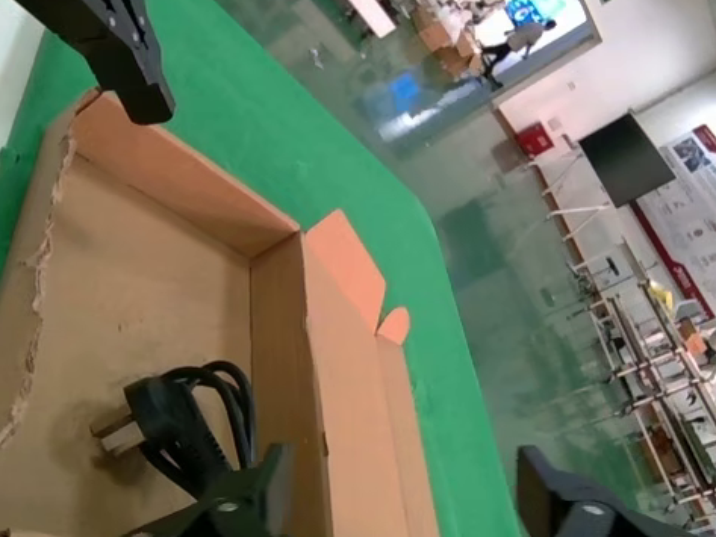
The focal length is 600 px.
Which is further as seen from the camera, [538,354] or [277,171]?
[538,354]

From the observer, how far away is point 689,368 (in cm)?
496.2

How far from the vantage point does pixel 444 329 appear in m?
0.76

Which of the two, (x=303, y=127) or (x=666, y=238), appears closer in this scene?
(x=303, y=127)

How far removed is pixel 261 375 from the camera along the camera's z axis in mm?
414

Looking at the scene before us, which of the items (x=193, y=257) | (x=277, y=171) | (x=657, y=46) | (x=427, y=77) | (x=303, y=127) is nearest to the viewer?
(x=193, y=257)

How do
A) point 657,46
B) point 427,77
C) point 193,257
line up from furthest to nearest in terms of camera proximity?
point 657,46 → point 427,77 → point 193,257

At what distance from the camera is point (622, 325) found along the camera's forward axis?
5.47 m

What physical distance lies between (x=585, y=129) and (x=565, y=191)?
84.5cm

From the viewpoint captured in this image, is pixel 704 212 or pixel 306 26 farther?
pixel 704 212

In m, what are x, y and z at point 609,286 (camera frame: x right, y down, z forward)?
(2.496, 0.182, 5.772)

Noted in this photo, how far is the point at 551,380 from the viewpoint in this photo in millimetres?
3987

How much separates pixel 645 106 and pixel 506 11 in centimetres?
196.5

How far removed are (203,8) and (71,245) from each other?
0.39 metres

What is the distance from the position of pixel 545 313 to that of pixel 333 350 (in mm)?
4458

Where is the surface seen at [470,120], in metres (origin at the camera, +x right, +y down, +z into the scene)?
(1.164, -1.538, 6.052)

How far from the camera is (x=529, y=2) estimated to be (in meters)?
6.20

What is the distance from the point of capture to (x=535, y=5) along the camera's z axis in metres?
6.21

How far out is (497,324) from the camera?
366.5 cm

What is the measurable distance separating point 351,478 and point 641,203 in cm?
663.3

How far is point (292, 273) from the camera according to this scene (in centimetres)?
44.9

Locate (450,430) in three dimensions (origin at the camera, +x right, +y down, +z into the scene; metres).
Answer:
(0.099, 0.172, 0.633)

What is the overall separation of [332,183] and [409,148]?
3776mm
